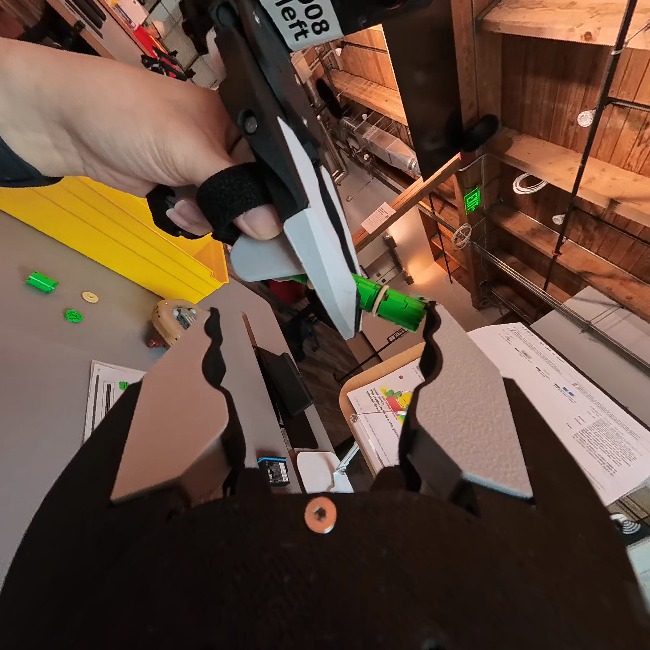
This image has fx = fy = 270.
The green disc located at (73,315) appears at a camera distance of 12.6 in.
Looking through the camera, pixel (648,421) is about 122.8 in away.
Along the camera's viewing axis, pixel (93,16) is 47.9 in out.
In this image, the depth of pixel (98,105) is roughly 4.8 in.
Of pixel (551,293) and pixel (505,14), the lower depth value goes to pixel (505,14).
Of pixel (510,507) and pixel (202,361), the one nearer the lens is pixel (510,507).
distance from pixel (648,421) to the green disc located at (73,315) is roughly 196.9 in
